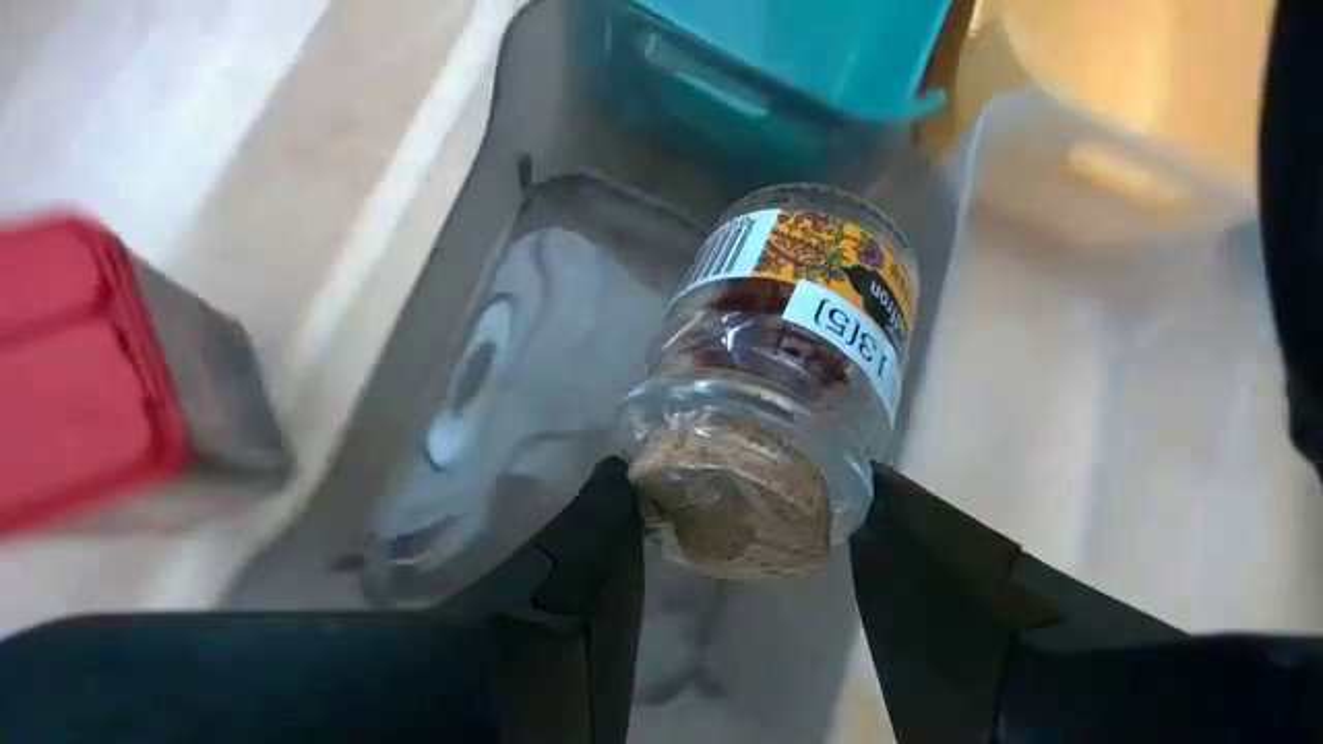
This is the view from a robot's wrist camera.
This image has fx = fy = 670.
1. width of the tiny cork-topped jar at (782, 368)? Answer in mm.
36
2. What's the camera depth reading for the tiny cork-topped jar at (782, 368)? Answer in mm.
88
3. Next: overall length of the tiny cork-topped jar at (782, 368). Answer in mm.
64
